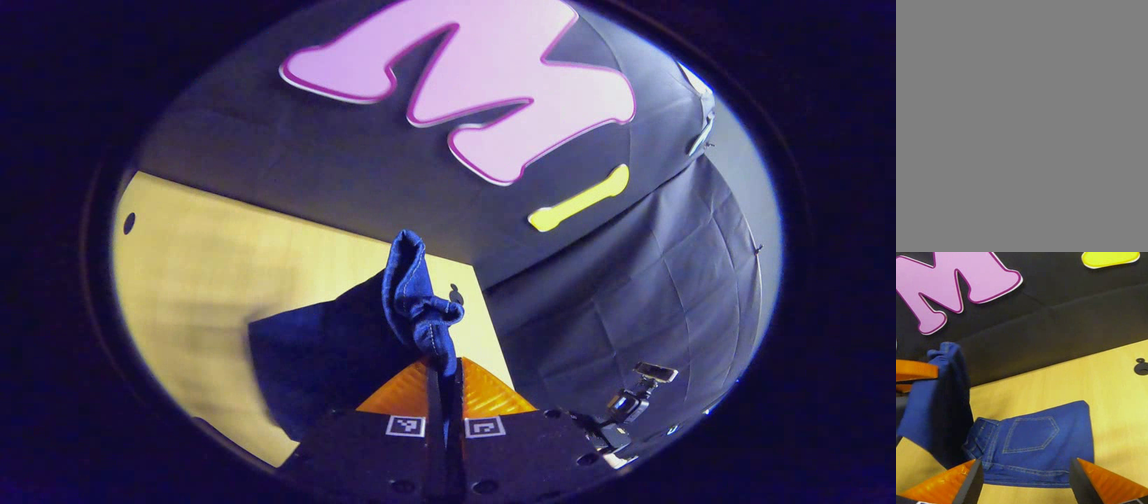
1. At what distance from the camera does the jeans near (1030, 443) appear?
39.3 cm.
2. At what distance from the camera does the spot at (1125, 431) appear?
32.1 cm.
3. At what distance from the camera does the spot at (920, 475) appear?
45.4 cm.
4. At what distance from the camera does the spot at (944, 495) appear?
8.8 cm.
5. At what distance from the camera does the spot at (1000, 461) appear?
38.0 cm.
